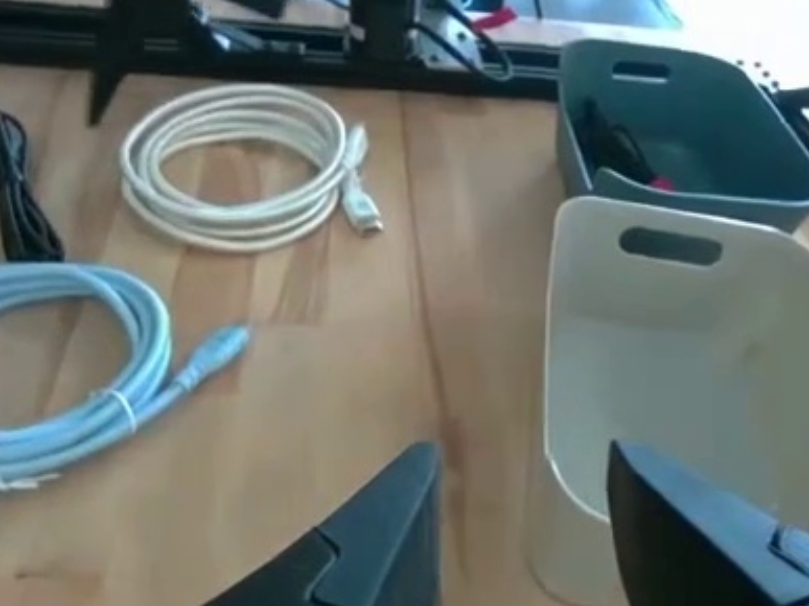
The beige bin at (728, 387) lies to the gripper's right.
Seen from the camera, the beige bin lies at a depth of 391 mm.
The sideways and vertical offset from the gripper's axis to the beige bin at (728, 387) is 135 mm to the right and 94 mm down.
